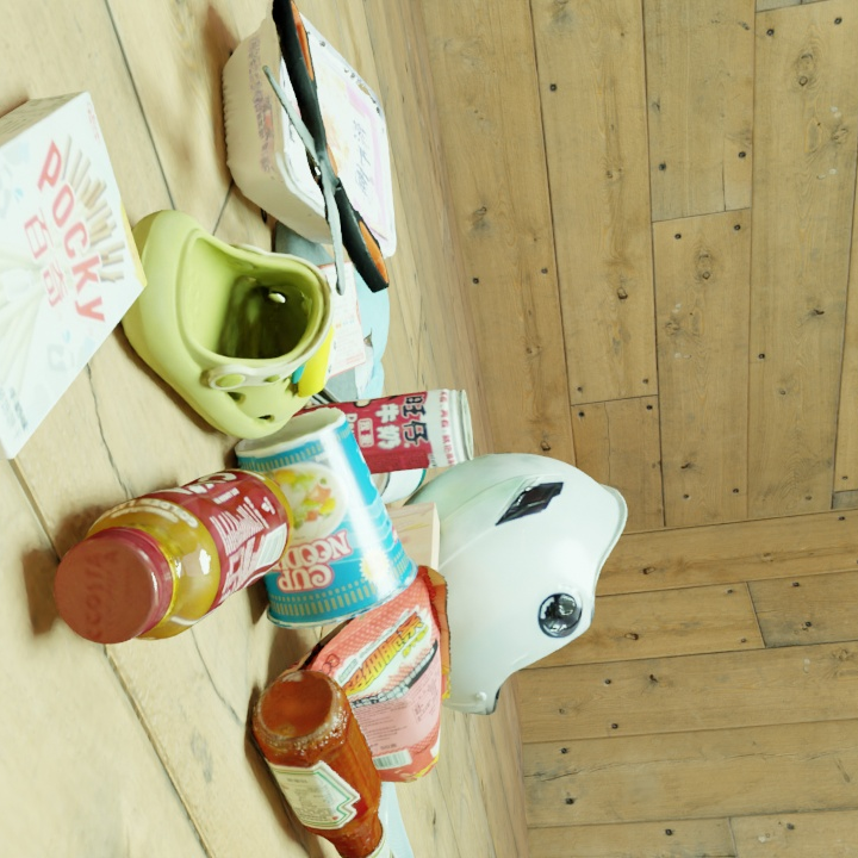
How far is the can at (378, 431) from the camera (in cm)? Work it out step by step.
Edges: (299, 414), (467, 394)
Physical size: about 11.7 cm
Size in the image = sqrt((467 - 299)^2 + (414 - 394)^2) = 169 px
Focal length: about 1090 px
Depth = focal length * physical size / size in the image = 1090 * 11.7 / 169 = 75.5 cm
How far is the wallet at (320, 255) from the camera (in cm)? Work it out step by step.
Edges: (288, 228), (338, 401)
Physical size: about 13.8 cm
Size in the image = sqrt((338 - 288)^2 + (401 - 228)^2) = 180 px
Depth = focal length * physical size / size in the image = 1090 * 13.8 / 180 = 83.6 cm
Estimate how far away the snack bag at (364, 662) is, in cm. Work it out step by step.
Edges: (335, 627), (436, 760)
Physical size: about 11.6 cm
Size in the image = sqrt((436 - 335)^2 + (760 - 627)^2) = 167 px
Depth = focal length * physical size / size in the image = 1090 * 11.6 / 167 = 75.7 cm
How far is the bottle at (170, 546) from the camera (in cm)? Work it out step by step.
Edges: (53, 594), (289, 522)
Physical size: about 10.7 cm
Size in the image = sqrt((289 - 53)^2 + (594 - 522)^2) = 247 px
Depth = focal length * physical size / size in the image = 1090 * 10.7 / 247 = 47.2 cm
